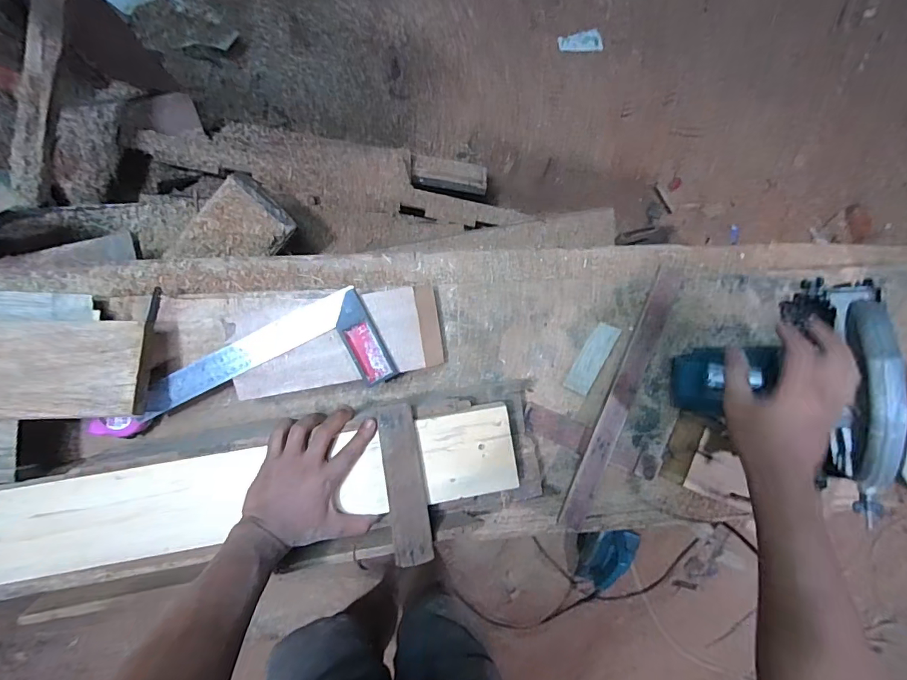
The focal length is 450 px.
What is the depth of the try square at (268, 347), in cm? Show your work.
Opposite edges: (142, 420), (372, 318)
Physical span ≈ 30.4 cm
Apparent span = √((372 − 142)² + (420 − 318)²) = 252 px
Distance = focal length × physical span ÷ apparent span = 450 × 30.4 ÷ 252 = 54.3 cm
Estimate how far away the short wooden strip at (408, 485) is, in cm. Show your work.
Opposite edges: (396, 404), (415, 566)
Physical span ≈ 19.0 cm
Apparent span = √((415 − 396)² + (566 − 404)²) = 163 px
Distance = focal length × physical span ÷ apparent span = 450 × 19.0 ÷ 163 = 52.5 cm
